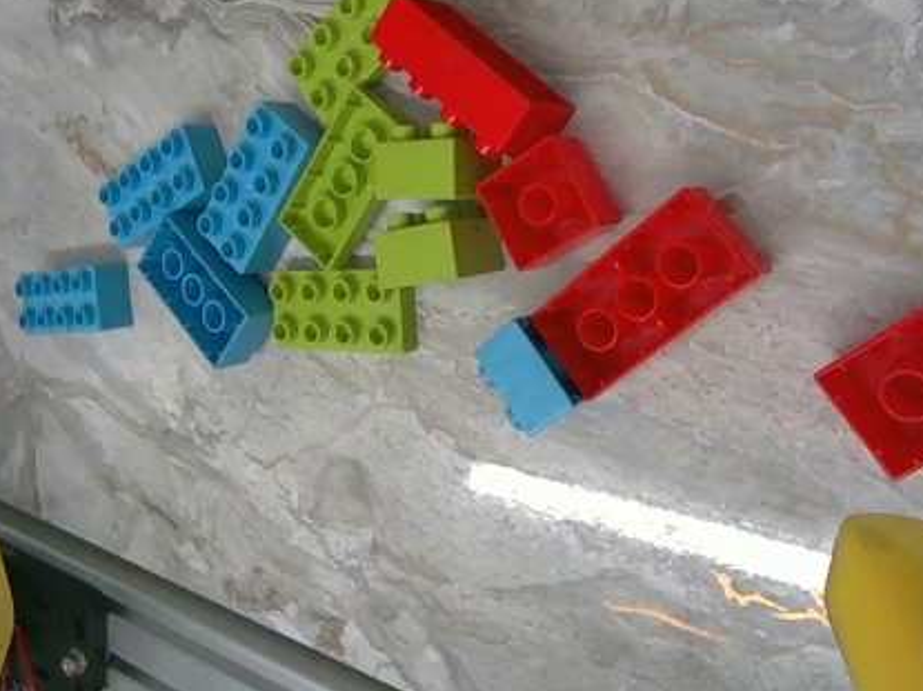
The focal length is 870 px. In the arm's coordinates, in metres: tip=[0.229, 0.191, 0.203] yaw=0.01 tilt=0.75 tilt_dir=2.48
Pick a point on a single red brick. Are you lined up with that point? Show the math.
Single red brick: pixel (912, 392)
Where the gripper would land, going straight down: (808, 350)
Offset right in the image ≈ 0.028 m
Offset up in the image ≈ -0.006 m
Image right, in the arm's axes = (cos(yaw), sin(yaw)) = (cos(0.01), sin(0.01)) = (1.000, 0.010)
Image up, in the arm's axes = (-sin(yaw), cos(yaw)) = (-0.010, 1.000)
Move = offset right * image right + offset up * image up = 0.028 * (1.000, 0.010) + (-0.006) * (-0.010, 1.000) = (0.028, -0.006) m
Goal = tip + move = (0.229, 0.191) + (0.028, -0.006) = (0.257, 0.185) m
Length of the move = sqrt(0.028^2 + (-0.006)^2) = 0.029 m
Lined up (within 0.02 m)? 0.029 >= 0.02, so no
